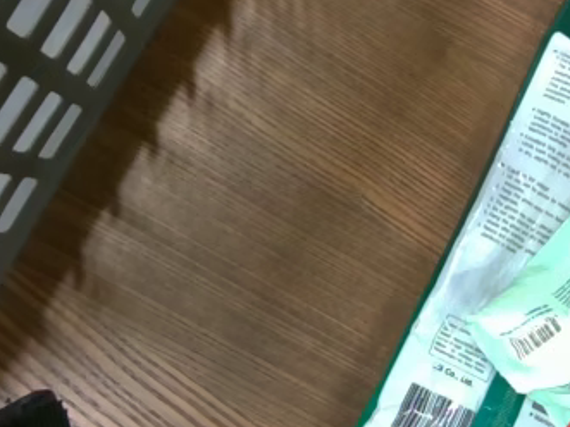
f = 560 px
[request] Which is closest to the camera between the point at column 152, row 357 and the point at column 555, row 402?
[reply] The point at column 555, row 402
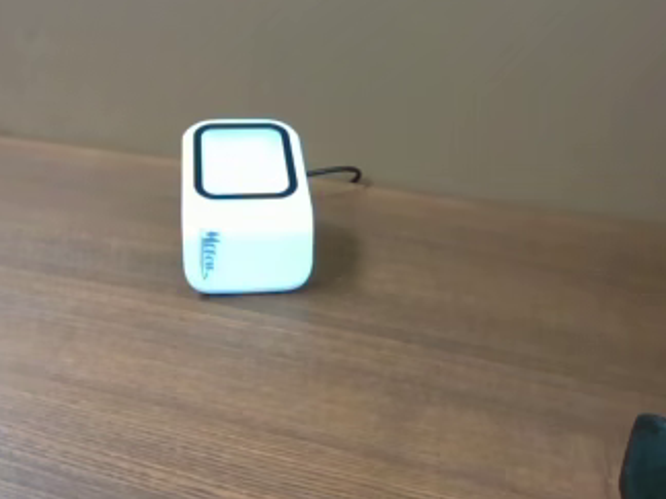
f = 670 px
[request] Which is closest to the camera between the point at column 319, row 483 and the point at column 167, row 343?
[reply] The point at column 319, row 483
